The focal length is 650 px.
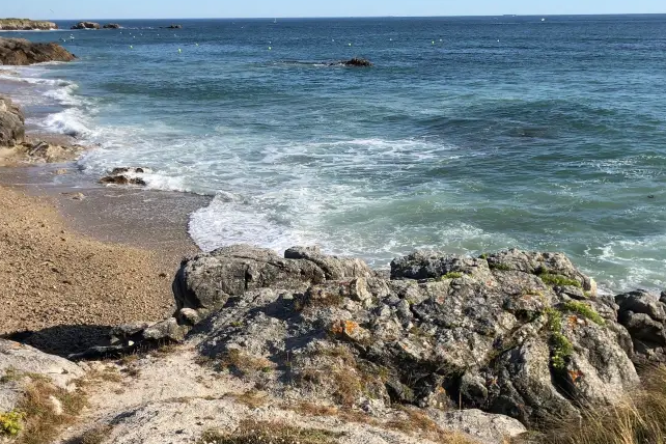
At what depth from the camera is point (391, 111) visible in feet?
139

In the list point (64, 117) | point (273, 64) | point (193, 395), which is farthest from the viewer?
point (273, 64)

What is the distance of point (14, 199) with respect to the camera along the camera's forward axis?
23.3 metres

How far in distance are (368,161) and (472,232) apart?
10144 mm

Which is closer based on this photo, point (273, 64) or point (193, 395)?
point (193, 395)

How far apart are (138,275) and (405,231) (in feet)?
26.2

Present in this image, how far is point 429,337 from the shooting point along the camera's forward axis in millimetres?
9755

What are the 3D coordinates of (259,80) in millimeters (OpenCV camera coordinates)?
(-6821, -13159, 60776)

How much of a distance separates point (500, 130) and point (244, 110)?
17.6m

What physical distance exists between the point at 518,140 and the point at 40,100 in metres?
34.6

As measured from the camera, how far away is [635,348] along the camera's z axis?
11038 millimetres

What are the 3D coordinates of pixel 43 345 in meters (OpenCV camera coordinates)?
(-5.75, 2.46, 12.67)

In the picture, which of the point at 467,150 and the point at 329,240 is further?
the point at 467,150

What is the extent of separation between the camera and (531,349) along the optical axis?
9.38 metres

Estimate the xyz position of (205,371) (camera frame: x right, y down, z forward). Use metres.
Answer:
(-1.94, 2.29, 9.76)

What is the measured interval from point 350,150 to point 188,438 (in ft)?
80.3

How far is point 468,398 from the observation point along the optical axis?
9.05 metres

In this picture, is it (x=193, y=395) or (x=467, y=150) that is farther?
(x=467, y=150)

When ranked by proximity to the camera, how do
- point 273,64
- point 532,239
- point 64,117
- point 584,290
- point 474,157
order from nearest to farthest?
point 584,290, point 532,239, point 474,157, point 64,117, point 273,64

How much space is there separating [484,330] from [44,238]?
47.4 feet

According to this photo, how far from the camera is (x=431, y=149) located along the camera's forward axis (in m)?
31.0

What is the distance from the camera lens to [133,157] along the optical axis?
30.0m

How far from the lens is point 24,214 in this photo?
70.7 ft
